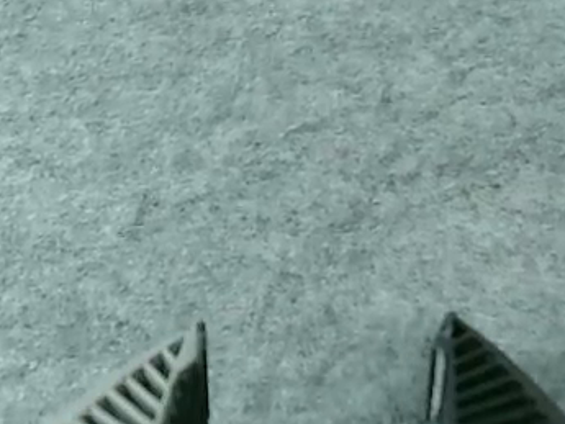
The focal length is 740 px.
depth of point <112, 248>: 241 millimetres
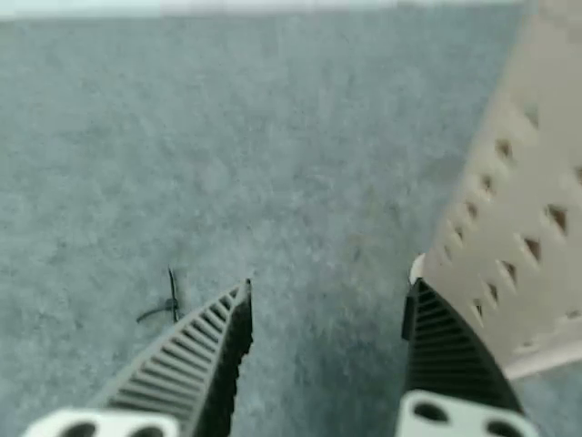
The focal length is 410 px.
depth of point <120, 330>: 211 millimetres
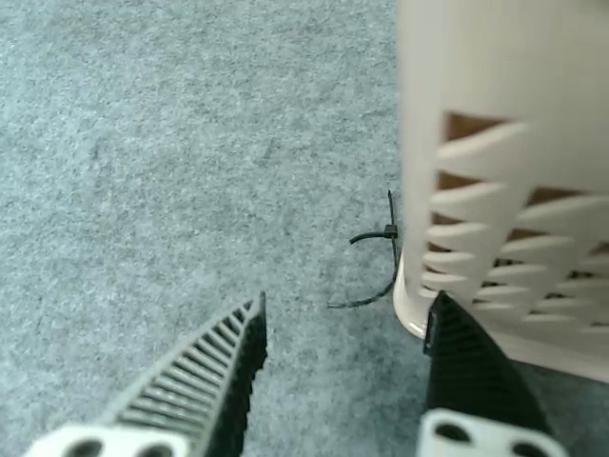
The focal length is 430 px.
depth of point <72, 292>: 214 millimetres
